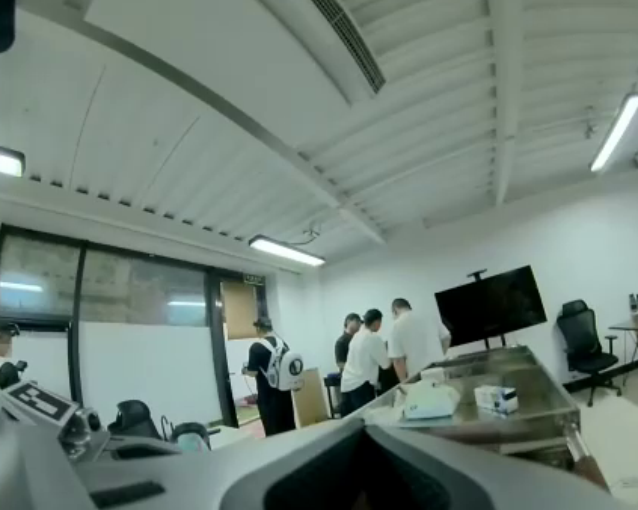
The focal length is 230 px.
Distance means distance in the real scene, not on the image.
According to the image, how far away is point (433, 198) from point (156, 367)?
4.085 m

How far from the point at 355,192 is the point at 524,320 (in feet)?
8.061

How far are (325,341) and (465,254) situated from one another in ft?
8.949

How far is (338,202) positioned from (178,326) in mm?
2474

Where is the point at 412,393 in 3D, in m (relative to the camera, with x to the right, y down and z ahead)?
(0.252, 0.379, 0.520)

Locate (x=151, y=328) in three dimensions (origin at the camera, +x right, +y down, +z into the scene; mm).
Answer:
(-2061, 783, 2450)

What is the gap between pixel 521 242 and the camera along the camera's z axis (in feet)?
7.867

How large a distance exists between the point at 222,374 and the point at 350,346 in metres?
1.886

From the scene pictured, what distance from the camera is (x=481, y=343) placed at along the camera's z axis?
230.3cm

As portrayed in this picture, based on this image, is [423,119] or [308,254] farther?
[308,254]

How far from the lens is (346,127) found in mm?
1841

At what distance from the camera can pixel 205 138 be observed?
1.738 meters

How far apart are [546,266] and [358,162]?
2.724 meters

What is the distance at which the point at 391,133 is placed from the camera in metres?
1.902

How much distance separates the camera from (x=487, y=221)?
2742mm

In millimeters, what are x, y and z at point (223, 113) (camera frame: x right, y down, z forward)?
(-648, -948, 1450)

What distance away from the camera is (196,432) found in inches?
43.62

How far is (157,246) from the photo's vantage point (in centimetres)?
265.5

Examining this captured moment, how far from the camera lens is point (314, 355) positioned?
12.132ft

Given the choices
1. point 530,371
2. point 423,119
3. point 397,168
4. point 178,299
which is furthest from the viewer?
point 178,299

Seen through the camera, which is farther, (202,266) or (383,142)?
(202,266)

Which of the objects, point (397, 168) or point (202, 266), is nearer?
point (397, 168)

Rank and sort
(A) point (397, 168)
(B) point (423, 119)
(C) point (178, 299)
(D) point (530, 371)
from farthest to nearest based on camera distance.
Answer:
(C) point (178, 299), (A) point (397, 168), (B) point (423, 119), (D) point (530, 371)
